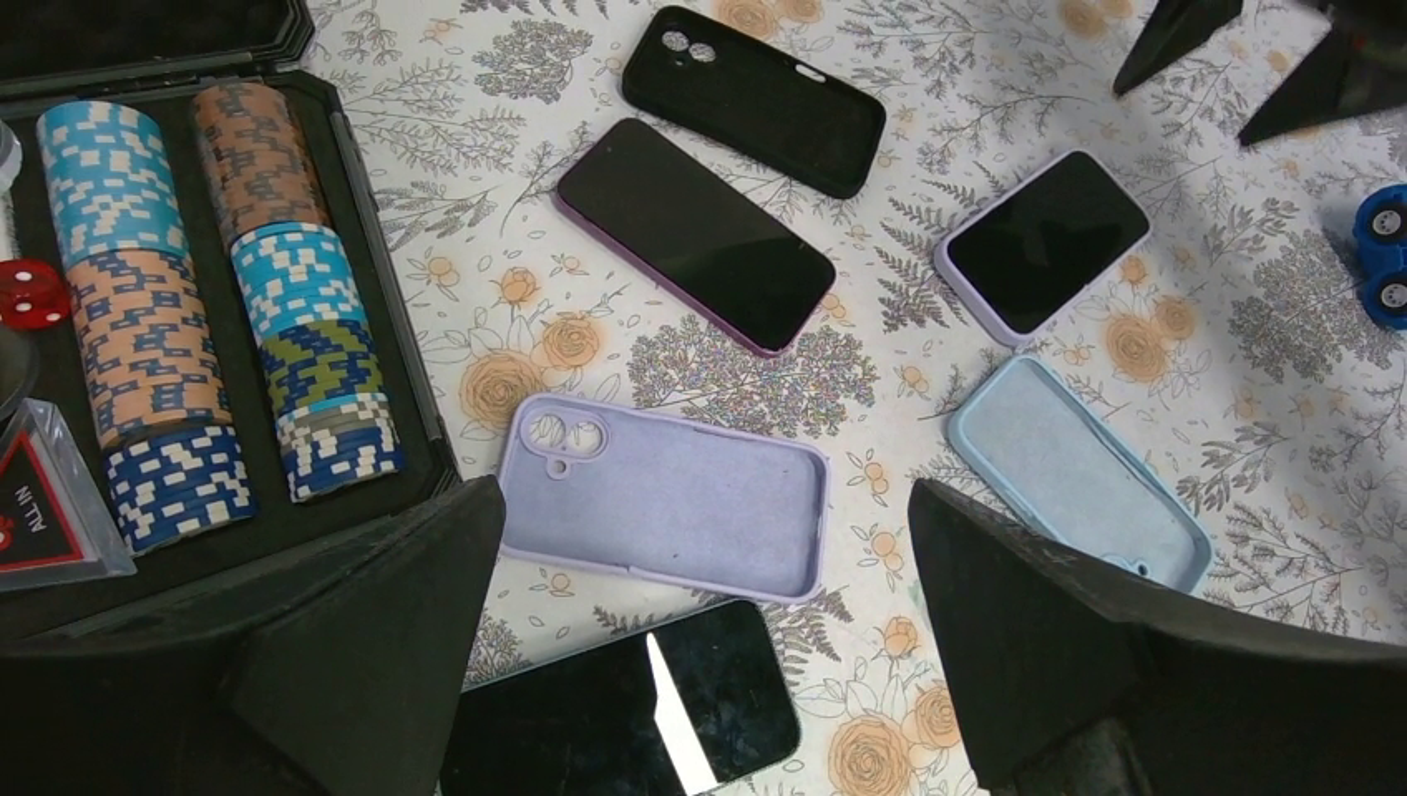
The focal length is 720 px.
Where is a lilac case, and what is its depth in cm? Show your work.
Pixel: (661, 498)
Endpoints: (501, 469), (823, 526)
Apparent span = √((823 − 501)² + (526 − 469)²) = 327 px
True span ≈ 15.3 cm
Distance from the camera = focal length × true span / apparent span = 720 × 15.3 / 327 = 33.7 cm
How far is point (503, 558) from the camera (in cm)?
31.2
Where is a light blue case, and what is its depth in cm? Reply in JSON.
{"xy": [1082, 490], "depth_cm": 38.4}
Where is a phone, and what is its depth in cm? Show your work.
Pixel: (735, 264)
Endpoints: (586, 153), (807, 317)
Apparent span = √((807 − 586)² + (317 − 153)²) = 275 px
True span ≈ 14.6 cm
Distance from the camera = focal length × true span / apparent span = 720 × 14.6 / 275 = 38.2 cm
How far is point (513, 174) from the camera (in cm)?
37.4
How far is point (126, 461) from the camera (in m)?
0.231
